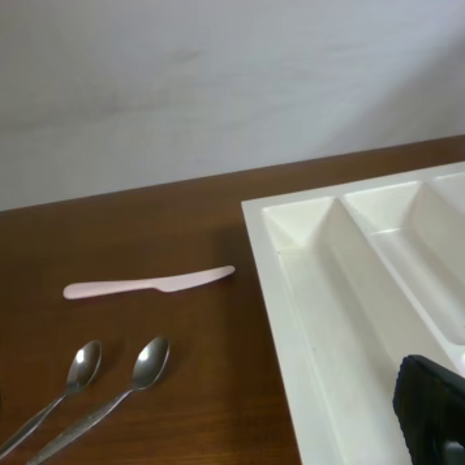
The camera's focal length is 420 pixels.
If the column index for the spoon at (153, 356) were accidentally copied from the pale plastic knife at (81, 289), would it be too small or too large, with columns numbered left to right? Too small.
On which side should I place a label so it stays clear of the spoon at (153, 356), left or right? Right.
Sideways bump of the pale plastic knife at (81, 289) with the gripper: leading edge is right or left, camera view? Left.
